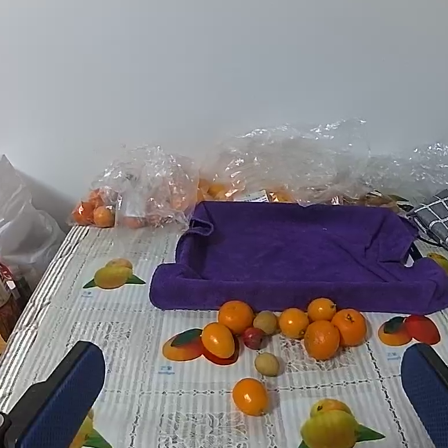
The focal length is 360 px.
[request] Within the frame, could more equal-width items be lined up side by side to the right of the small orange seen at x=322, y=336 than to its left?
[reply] No
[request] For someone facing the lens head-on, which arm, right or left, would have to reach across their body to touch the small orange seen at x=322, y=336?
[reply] Right
